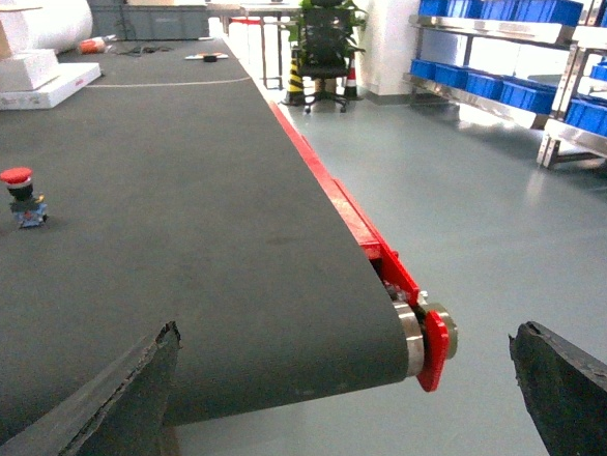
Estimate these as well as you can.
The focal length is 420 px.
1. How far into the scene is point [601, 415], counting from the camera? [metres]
0.072 metres
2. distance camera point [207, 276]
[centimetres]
48.9 centimetres
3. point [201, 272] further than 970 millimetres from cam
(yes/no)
no
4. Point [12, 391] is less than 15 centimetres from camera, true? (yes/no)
no
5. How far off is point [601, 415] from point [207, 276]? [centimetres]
44.9 centimetres
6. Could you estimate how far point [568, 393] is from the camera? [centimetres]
7.9 centimetres
